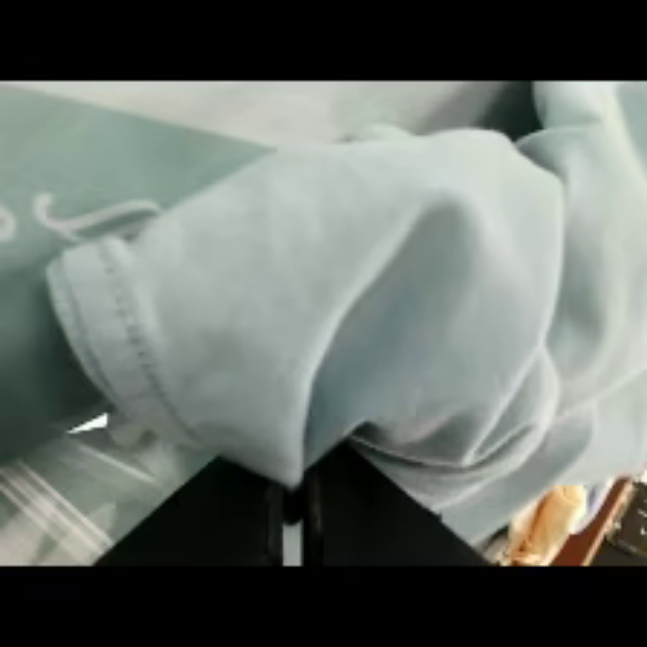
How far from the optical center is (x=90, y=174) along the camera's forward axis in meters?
0.119

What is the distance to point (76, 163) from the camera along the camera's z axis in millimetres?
116

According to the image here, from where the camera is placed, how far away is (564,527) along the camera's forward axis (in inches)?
27.51

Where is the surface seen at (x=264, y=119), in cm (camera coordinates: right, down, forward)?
(-0.8, -4.5, 14.7)

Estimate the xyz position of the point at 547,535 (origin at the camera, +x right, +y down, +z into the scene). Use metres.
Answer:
(0.250, 0.205, 0.705)

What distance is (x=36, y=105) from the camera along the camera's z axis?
0.350 ft

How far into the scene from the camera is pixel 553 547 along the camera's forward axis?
0.709 m

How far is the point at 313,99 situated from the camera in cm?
15.7

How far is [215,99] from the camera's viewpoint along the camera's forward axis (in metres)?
0.131

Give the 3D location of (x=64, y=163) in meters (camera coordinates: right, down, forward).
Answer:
(-0.039, -0.028, 0.114)

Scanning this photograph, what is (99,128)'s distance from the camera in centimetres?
11.6

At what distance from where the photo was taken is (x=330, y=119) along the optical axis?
165 mm

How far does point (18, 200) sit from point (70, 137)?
1.3 centimetres
